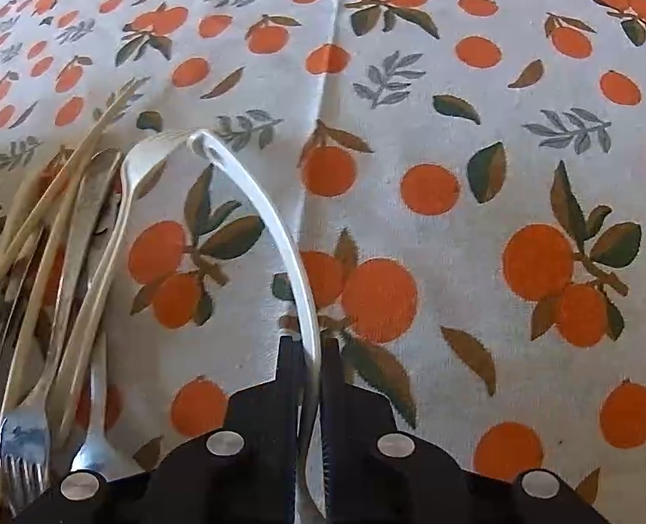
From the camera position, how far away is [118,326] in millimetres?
161

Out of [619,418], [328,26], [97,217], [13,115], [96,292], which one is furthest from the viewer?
[13,115]

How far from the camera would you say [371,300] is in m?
0.149

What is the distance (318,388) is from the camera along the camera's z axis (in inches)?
4.30

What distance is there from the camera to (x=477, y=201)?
0.156 m

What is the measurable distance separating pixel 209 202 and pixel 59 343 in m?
0.084

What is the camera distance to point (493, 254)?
147 millimetres

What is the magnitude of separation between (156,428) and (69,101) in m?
0.193

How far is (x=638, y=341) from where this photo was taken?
125mm

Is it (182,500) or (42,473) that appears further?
(42,473)

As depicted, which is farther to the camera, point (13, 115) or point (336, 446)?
point (13, 115)

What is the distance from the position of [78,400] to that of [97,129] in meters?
0.133

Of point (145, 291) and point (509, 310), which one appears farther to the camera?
point (145, 291)

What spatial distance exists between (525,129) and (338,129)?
0.245 feet

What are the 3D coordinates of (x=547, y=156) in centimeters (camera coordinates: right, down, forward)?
(8.5, -3.9, 15.8)

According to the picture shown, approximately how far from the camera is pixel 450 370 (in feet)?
0.442

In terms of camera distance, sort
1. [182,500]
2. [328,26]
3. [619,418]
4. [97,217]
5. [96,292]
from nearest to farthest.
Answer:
[182,500] → [619,418] → [96,292] → [97,217] → [328,26]

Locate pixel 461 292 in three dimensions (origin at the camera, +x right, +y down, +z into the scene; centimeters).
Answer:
(4.4, 1.0, 14.4)

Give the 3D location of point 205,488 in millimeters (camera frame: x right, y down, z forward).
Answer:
(-19, 38, 69)

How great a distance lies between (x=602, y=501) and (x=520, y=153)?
0.410 feet

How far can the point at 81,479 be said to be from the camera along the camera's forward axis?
67mm

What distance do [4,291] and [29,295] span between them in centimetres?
1.8

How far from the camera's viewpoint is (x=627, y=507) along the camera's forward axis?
0.343ft
